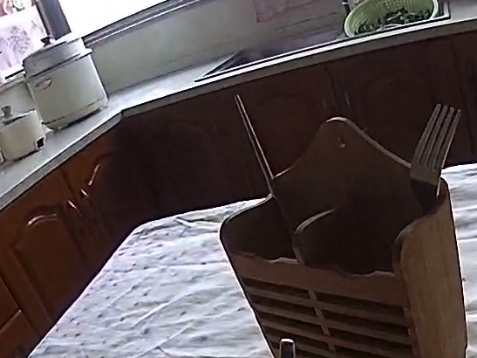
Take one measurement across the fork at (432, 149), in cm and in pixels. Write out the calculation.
Actual size ≈ 6.1 cm
Endpoints: (417, 200), (445, 106)
Apparent size = √((445 − 417)² + (200 − 106)²) = 98 px
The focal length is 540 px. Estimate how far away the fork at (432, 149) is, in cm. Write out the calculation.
Distance from the camera = focal length × actual size ÷ apparent size = 540 × 6.1 ÷ 98 = 33.6 cm
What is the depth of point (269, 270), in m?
0.364
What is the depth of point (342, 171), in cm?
36.2
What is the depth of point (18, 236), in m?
1.272
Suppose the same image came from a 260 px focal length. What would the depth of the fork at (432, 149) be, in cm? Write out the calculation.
Distance from the camera = focal length × actual size ÷ apparent size = 260 × 6.1 ÷ 98 = 16.2 cm
